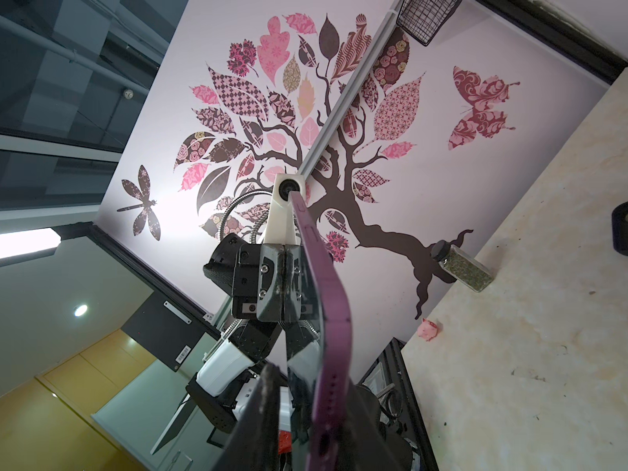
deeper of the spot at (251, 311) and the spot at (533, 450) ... The spot at (533, 450)
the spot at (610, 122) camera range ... 47.7 centimeters
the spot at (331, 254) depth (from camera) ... 71.8 centimeters
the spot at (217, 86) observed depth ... 68.2 centimeters
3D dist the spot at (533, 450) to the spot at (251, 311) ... 33.7 centimeters
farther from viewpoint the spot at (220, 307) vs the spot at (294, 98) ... The spot at (220, 307)
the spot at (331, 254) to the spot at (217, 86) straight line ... 52.0 centimeters
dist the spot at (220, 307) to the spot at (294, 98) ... 59.3 centimeters
